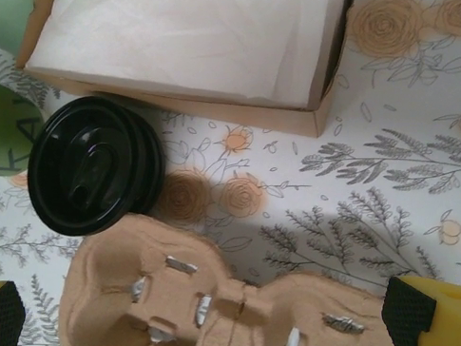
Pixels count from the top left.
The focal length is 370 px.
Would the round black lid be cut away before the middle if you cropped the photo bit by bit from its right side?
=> no
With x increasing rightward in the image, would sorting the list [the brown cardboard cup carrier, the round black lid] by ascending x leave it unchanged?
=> no
